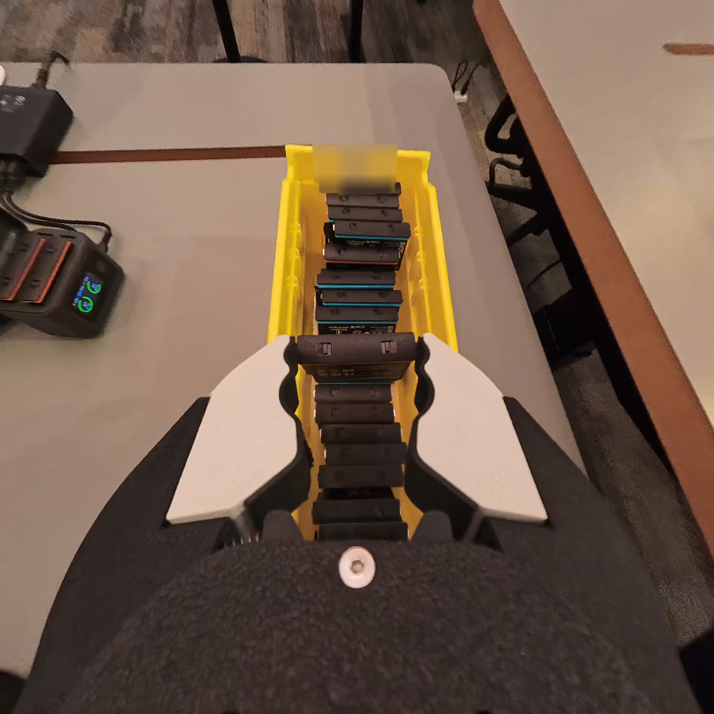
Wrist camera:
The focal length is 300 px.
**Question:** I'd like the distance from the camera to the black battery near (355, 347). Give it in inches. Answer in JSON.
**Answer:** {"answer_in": 5.5}

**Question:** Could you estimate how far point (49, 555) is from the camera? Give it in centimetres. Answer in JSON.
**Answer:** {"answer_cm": 20.9}

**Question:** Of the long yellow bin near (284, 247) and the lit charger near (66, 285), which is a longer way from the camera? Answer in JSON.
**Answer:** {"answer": "lit charger"}

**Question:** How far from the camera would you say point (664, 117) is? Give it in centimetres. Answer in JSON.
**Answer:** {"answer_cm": 26.5}

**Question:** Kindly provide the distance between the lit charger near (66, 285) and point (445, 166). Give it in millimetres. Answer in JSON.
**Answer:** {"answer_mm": 395}

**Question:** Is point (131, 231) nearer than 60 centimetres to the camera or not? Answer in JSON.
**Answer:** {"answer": true}

